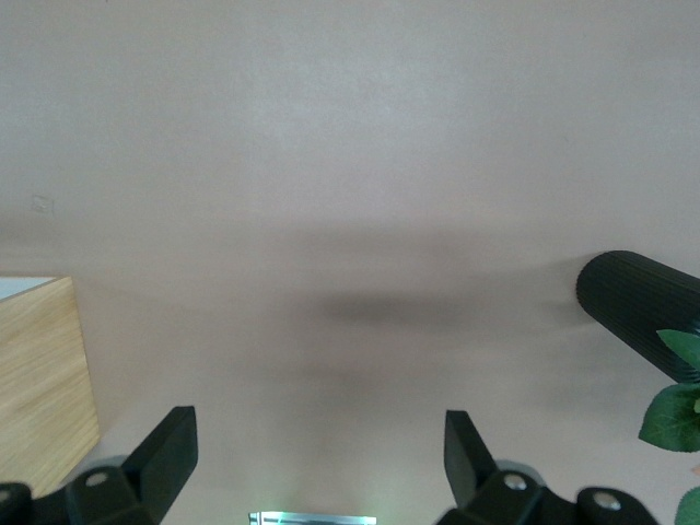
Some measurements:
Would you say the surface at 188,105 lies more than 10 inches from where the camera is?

yes

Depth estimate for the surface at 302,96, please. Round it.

20 inches

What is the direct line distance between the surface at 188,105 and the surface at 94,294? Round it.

11 inches

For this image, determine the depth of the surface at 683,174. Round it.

20 inches

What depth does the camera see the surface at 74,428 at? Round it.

23 inches

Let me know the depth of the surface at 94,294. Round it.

23 inches

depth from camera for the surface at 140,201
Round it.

21 inches

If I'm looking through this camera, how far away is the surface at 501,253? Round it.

21 inches

